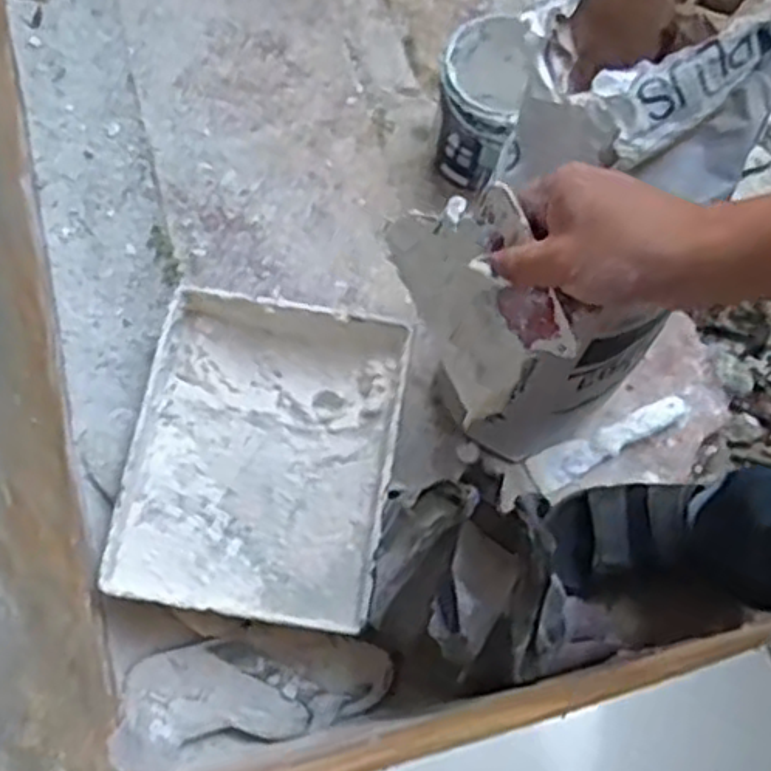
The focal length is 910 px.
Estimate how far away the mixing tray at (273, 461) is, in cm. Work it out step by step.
Opposite edges: (280, 301), (227, 616)
Real size ~ 35.7 cm
Apparent size = sqrt((280 - 227)**2 + (616 - 301)**2) = 319 px
Distance from the camera = focal length * real size / apparent size = 910 * 35.7 / 319 = 101.8 cm
